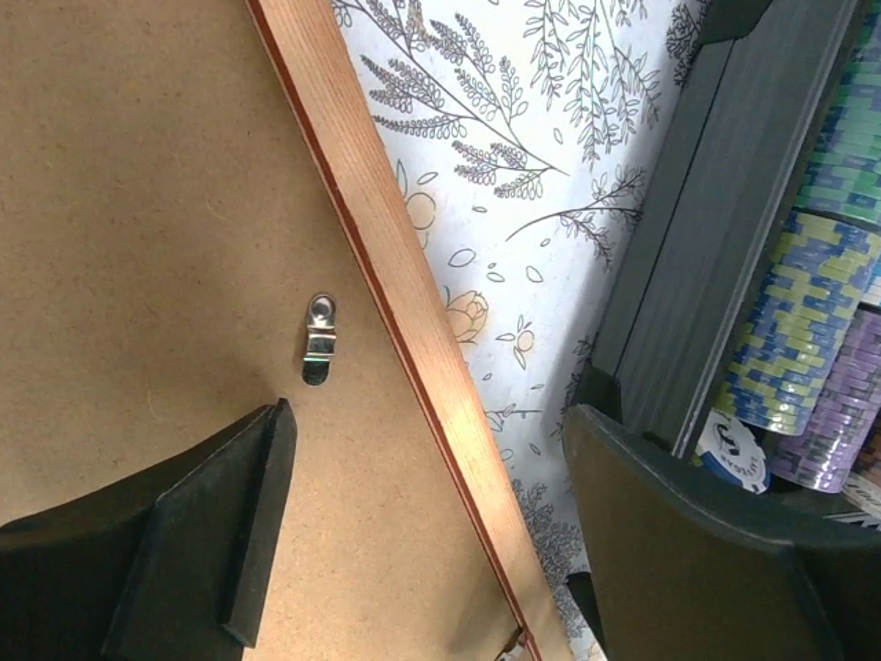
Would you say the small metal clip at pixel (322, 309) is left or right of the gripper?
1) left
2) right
1) left
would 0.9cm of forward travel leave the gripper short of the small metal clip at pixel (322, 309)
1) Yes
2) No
1) Yes
